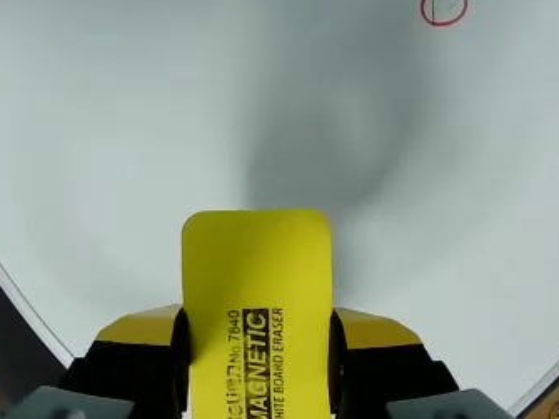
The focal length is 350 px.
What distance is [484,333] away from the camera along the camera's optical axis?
18.9 cm

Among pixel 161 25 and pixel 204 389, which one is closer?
pixel 204 389

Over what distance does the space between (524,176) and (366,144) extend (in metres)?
0.10

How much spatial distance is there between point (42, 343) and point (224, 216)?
225 mm

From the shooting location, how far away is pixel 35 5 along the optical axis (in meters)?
0.17

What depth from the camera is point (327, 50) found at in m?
0.17

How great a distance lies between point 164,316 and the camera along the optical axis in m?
0.09

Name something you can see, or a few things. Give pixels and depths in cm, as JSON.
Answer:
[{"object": "eraser", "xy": [254, 338], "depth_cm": 9.6}]

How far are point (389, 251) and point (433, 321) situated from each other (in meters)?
0.06

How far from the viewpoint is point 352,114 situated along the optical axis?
17.3cm

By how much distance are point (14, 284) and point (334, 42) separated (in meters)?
0.28

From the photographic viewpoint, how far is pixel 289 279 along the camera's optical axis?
0.336 feet

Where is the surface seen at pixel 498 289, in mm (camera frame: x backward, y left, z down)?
(-184, -134, 54)

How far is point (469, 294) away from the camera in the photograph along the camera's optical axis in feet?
0.61

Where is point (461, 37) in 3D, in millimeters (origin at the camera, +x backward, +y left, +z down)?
(-161, -104, -92)

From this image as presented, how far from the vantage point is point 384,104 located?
171 millimetres

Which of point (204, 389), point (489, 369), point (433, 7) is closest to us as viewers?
point (204, 389)

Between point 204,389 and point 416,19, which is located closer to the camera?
point 204,389
